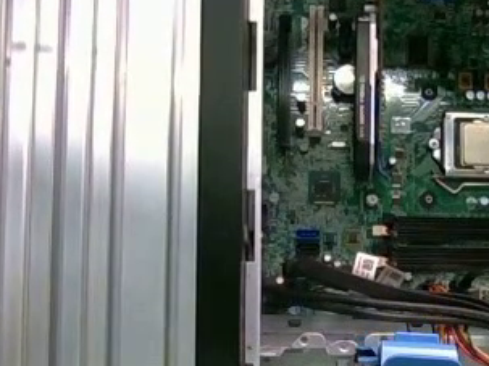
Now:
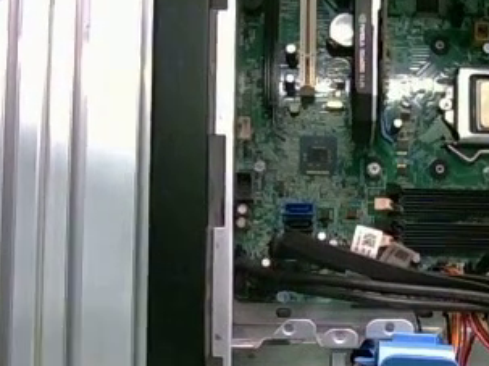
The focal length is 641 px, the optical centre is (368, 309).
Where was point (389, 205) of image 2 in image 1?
[385, 231]
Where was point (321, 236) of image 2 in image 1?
[327, 257]
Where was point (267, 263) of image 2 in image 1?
[280, 281]
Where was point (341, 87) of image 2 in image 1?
[344, 130]
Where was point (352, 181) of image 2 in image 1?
[353, 210]
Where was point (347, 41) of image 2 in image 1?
[349, 89]
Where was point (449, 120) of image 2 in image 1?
[437, 157]
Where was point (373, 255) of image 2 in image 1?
[371, 277]
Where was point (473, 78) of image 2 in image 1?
[457, 121]
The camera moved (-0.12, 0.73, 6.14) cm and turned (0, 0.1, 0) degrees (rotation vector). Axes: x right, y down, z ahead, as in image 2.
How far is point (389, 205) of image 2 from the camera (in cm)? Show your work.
Match in image 1: (385, 231)
Lens distortion: small
With the camera's turn undone = (385, 231) rotated by (0, -0.1, 0) degrees = (384, 231)
Parallax in y = 231 - 205 = 26 px
Pixels from centre = 231 - 309 = -78 px
Depth = (focal length * move down - pixels from centre * move ahead) / parallax = (641 * 0.73 - (-78) * 6.14) / 26 = (467.93 - (-478.92)) / 26 = 946.85 / 26 = 36.4 cm
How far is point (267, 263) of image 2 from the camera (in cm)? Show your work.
Match in image 1: (280, 281)
Lens distortion: small
With the camera's turn undone = (280, 281) rotated by (0, -0.1, 0) degrees = (279, 281)
Parallax in y = 281 - 263 = 18 px
Pixels from centre = 281 - 309 = -28 px
Depth = (focal length * move down - pixels from centre * move ahead) / parallax = (641 * 0.73 - (-28) * 6.14) / 18 = (467.93 - (-171.92)) / 18 = 639.85 / 18 = 35.5 cm
